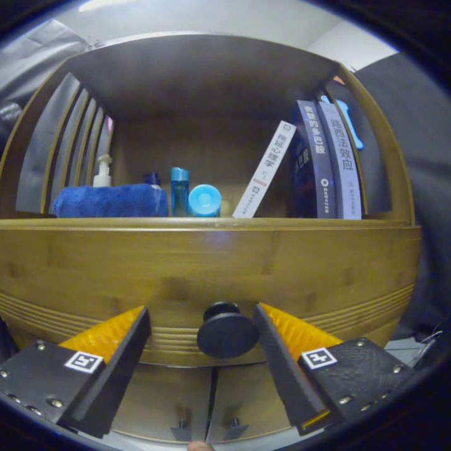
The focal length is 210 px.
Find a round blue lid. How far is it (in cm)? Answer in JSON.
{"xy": [204, 196], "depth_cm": 19.2}
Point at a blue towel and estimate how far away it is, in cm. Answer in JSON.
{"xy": [129, 201], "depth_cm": 27.9}
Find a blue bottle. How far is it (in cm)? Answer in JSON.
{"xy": [179, 174], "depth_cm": 43.8}
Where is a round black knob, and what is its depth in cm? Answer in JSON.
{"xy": [226, 332], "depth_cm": 12.0}
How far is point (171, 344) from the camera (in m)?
0.15
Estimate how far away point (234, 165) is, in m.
0.54
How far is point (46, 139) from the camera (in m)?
0.46
